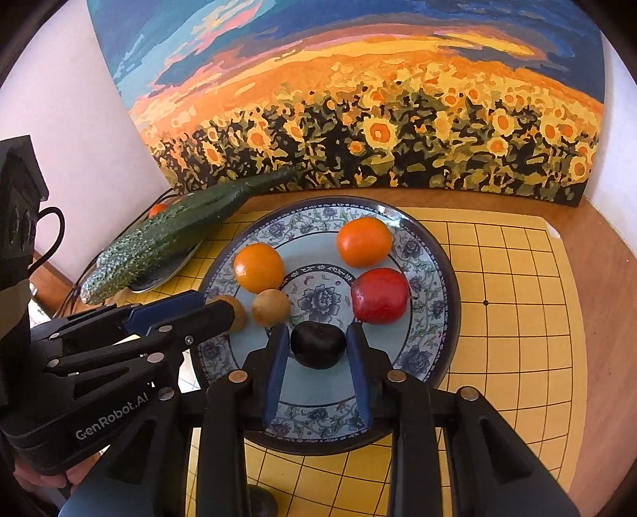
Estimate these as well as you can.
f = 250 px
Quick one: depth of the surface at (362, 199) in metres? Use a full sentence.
In camera coordinates, the surface at (362, 199) has a depth of 0.176 meters.
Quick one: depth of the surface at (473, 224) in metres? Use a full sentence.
In camera coordinates, the surface at (473, 224) has a depth of 0.161 meters.
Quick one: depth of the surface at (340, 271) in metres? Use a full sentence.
In camera coordinates, the surface at (340, 271) has a depth of 0.165 meters.
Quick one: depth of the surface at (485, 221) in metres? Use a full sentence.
In camera coordinates, the surface at (485, 221) has a depth of 0.159 meters.
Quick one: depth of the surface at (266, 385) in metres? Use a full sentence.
In camera coordinates, the surface at (266, 385) has a depth of 0.075 meters.
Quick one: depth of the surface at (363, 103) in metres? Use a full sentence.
In camera coordinates, the surface at (363, 103) has a depth of 0.154 meters.
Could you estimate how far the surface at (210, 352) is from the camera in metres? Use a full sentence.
Along the camera's viewing axis, the surface at (210, 352) is 0.147 meters out.
